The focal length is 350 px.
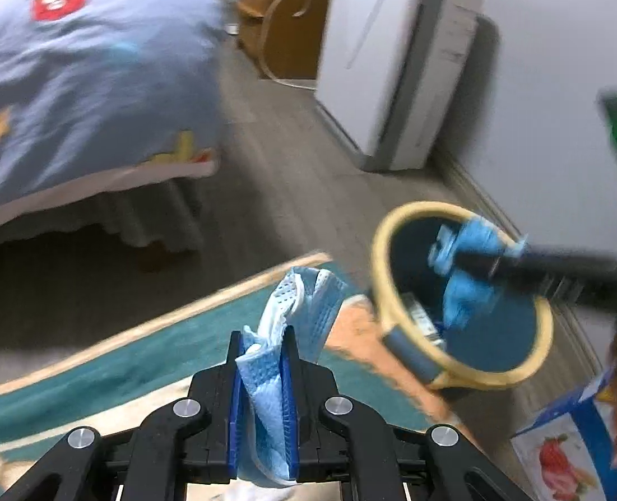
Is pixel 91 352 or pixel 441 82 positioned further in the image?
pixel 441 82

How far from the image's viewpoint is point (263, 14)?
3.554 feet

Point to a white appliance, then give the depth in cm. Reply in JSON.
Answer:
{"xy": [399, 54], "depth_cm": 69.3}

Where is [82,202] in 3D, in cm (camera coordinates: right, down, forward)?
(-30.8, -6.9, 39.7)

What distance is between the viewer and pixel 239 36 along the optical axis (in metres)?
1.42

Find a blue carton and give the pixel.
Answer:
[567,458]

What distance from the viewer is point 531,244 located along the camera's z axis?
757 mm

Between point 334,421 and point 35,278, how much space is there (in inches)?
27.84

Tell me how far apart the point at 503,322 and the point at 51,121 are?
0.64 meters

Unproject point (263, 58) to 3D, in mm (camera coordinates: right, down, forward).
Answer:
(-158, -755, 1200)

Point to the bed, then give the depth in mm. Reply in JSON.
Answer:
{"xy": [12, 99], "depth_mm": 253}

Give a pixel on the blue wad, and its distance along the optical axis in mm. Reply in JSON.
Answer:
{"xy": [467, 301], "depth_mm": 195}

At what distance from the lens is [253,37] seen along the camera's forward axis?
4.045 feet

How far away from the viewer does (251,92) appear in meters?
1.18

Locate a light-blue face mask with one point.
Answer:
(304,301)

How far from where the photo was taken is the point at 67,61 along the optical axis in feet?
0.84

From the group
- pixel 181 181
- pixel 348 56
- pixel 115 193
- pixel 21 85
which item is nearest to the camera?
pixel 21 85

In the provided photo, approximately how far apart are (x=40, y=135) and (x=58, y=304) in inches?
14.30

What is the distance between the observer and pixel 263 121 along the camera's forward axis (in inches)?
40.69

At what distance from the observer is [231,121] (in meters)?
1.01

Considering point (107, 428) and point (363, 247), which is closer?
point (107, 428)

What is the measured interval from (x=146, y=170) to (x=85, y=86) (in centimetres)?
12.0
